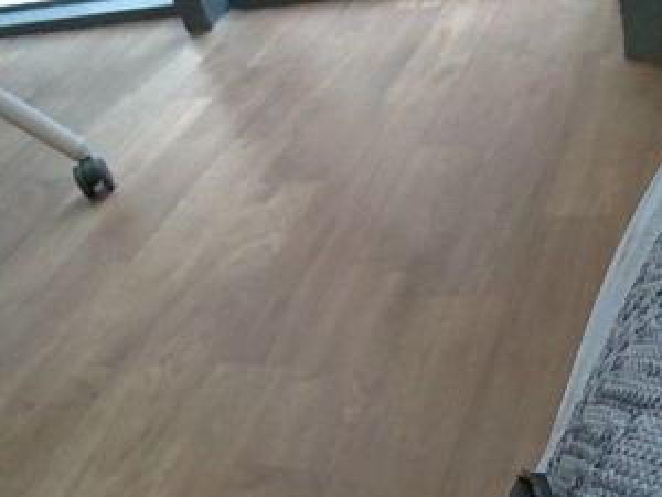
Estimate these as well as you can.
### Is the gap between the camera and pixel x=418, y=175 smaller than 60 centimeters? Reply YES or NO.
NO

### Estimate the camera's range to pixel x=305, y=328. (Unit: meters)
About 0.954 meters

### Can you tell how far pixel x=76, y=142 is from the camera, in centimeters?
About 146.0 centimeters

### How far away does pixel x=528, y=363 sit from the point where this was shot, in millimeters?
About 786 millimeters

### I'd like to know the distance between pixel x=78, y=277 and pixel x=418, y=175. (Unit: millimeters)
About 475 millimeters

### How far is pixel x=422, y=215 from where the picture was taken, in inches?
About 41.3 inches

